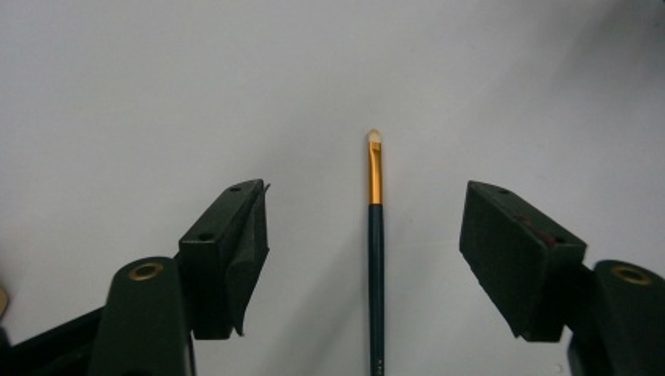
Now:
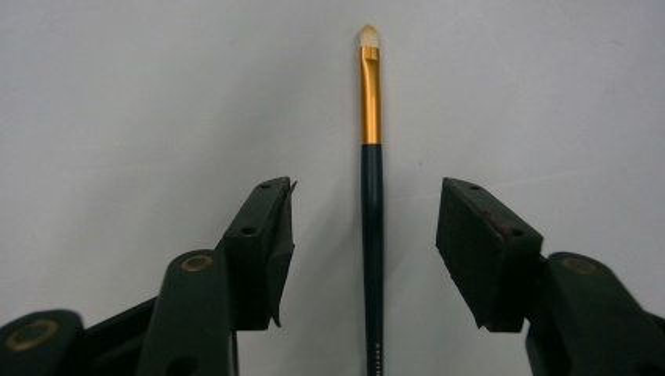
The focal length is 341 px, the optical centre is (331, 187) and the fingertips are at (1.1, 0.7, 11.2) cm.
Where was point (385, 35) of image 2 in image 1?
[385, 135]
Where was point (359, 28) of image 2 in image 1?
[368, 131]
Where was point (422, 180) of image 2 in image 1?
[413, 233]
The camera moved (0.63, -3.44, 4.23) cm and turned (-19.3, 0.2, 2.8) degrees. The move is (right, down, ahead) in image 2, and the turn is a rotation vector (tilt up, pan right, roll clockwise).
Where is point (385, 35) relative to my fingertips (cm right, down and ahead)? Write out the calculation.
In image 1: (385, 135)
Lens distortion: small
Without the rotation = (385, 135) rotated by (19.3, -0.2, -2.8) degrees = (384, 3)
Parallax in y = 3 - 35 = -32 px
Pixels from centre = 3 - 187 = -184 px
Depth = (focal length * move down - pixels from centre * move ahead) / parallax = (341 * (-3.44) - (-184) * 4.23) / (-32) = (-1173.04 - (-778.32)) / (-32) = -394.72 / (-32) = 12.3 cm
Right of the camera = (x - centre x) * depth / focal length = (385 - 331) * 12.3 / 341 = 1.9 cm
Down from the camera = (y - centre y) * depth / focal length = (35 - 187) * 12.3 / 341 = -5.5 cm
From the fingertips = (right, down, depth) - fingertips = (1.9, -5.5, 12.3) - (1.1, 0.7, 11.2) = (0.8, -6.2, 1.1) cm
Between the fingers? no
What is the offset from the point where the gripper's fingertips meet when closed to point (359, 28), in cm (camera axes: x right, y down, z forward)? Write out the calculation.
In image 1: (368, 131)
Lens distortion: small
Without the rotation = (368, 131) rotated by (19.3, -0.2, -2.8) degrees = (365, -1)
Parallax in y = -1 - 28 = -29 px
Pixels from centre = -1 - 187 = -188 px
Depth = (focal length * move down - pixels from centre * move ahead) / parallax = (341 * (-3.44) - (-188) * 4.23) / (-29) = (-1173.04 - (-795.24)) / (-29) = -377.8 / (-29) = 13.0 cm
Right of the camera = (x - centre x) * depth / focal length = (359 - 331) * 13.0 / 341 = 1.1 cm
Down from the camera = (y - centre y) * depth / focal length = (28 - 187) * 13.0 / 341 = -6.1 cm
From the fingertips = (right, down, depth) - fingertips = (1.1, -6.1, 13.0) - (1.1, 0.7, 11.2) = (0.0, -6.8, 1.8) cm
Between the fingers? no
